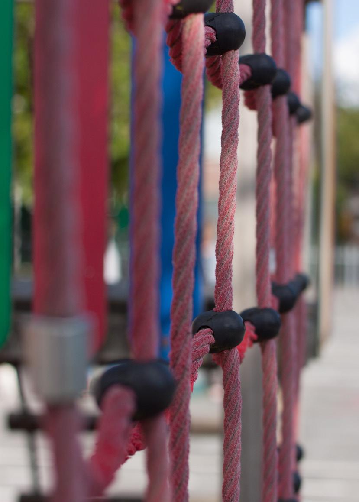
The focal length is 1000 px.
Measured from the camera, the black plastic connector at (142, 385) is 54.1 cm away.
The rope joint fitting at (58, 355) sits 46.2 cm from the camera.
Straight-line distance, the rope joint fitting at (58, 355) to the black plastic connector at (142, 385): 9.0 cm.
The depth of the spot at pixel (60, 299) is 46.3 cm.
Of the spot at pixel (67, 8) and the spot at pixel (130, 406), the more remote from the camera is the spot at pixel (130, 406).
The camera is separated from the spot at pixel (138, 239) by 54.6 cm.
